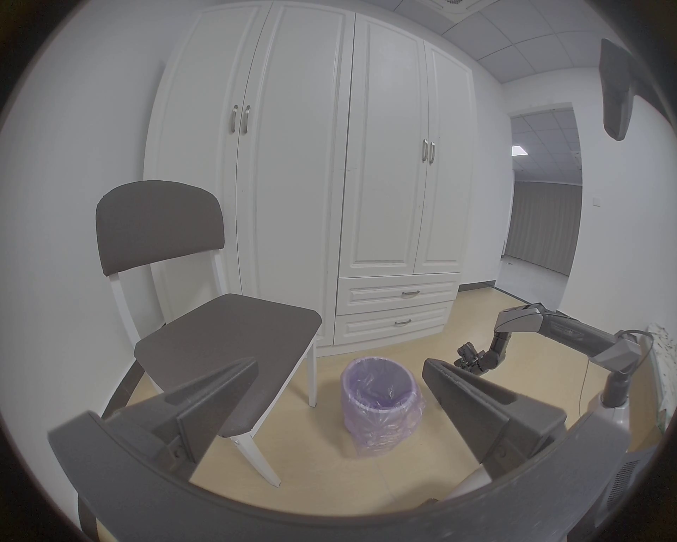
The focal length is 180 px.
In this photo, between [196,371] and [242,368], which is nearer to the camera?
[242,368]

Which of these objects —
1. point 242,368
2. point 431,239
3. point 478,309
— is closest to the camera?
point 242,368

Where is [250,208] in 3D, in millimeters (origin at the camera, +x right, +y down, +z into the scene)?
(-316, -225, 597)

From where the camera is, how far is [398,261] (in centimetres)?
84.5

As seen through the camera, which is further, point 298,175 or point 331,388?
point 331,388

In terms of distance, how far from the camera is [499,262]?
1987mm

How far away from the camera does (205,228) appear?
18.62 inches

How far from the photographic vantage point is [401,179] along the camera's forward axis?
2.363 ft

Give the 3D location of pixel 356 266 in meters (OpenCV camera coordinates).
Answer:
(0.078, -0.021, 0.789)

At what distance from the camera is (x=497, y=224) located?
1749 mm

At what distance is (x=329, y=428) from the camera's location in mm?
539

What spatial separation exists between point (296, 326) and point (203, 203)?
0.461 m

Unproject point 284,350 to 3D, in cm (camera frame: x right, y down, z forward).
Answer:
(-11.3, 16.3, 35.3)

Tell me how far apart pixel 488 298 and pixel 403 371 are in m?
1.911

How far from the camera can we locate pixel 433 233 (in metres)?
0.856

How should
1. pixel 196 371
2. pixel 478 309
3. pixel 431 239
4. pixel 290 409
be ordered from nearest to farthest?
pixel 196 371, pixel 290 409, pixel 431 239, pixel 478 309

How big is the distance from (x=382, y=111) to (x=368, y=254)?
2.050 ft

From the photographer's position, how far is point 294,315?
1.600ft

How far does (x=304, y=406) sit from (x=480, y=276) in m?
2.365

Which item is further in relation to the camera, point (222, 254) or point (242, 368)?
point (222, 254)

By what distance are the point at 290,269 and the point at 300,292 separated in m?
0.111

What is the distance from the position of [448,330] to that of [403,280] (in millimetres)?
665

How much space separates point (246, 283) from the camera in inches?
26.69
